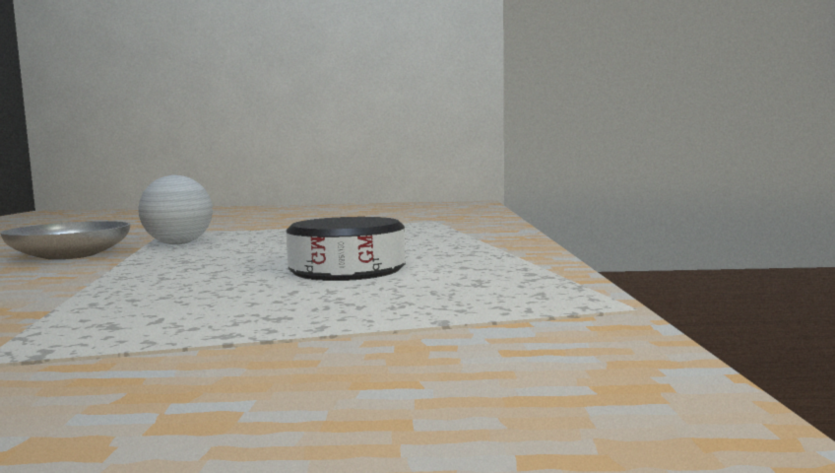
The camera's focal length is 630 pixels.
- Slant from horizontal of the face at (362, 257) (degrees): 90
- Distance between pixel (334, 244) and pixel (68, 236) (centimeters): 25.6
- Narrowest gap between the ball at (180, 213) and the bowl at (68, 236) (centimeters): 0.9
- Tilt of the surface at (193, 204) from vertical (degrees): 11
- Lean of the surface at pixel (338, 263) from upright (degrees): 0
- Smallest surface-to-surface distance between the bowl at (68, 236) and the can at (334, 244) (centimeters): 18.8
